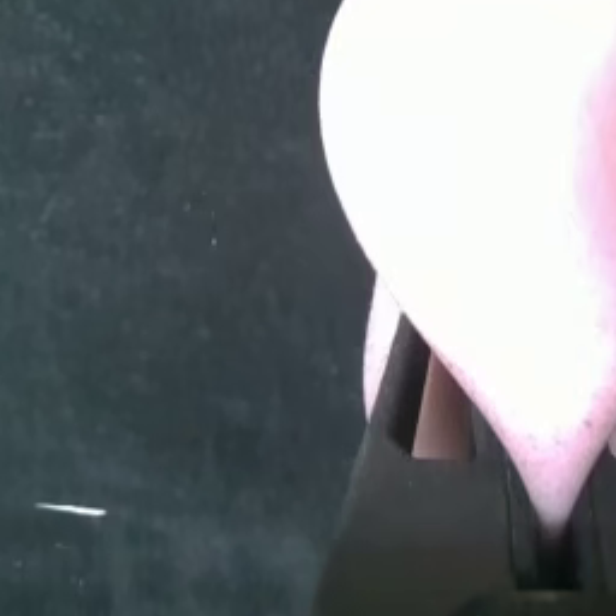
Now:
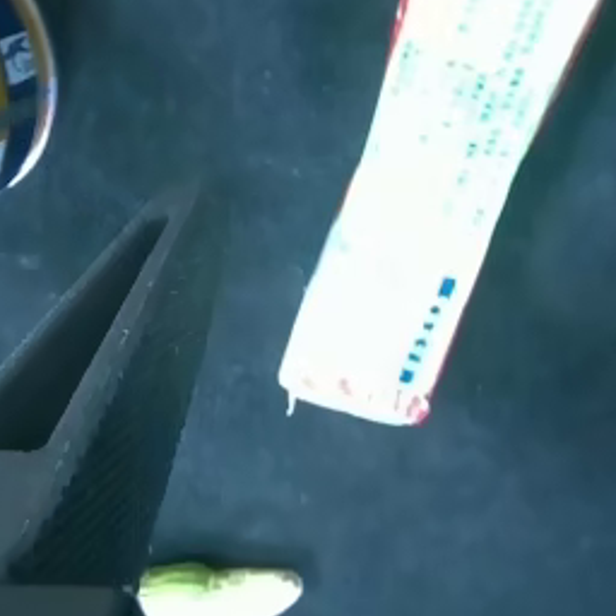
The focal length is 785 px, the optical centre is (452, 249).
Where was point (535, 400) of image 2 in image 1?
out of view
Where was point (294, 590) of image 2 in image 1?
out of view
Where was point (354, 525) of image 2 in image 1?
out of view
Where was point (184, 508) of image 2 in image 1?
out of view
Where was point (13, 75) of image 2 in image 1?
out of view
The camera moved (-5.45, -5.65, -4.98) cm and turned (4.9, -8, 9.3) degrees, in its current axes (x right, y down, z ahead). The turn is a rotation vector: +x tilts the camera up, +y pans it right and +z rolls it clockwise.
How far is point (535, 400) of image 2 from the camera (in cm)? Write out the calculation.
In image 1: out of view, so can't triangulate
Estimated depth ≈ 17.1 cm
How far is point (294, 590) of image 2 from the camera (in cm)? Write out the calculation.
In image 1: out of view, so can't triangulate
Estimated depth ≈ 19.8 cm
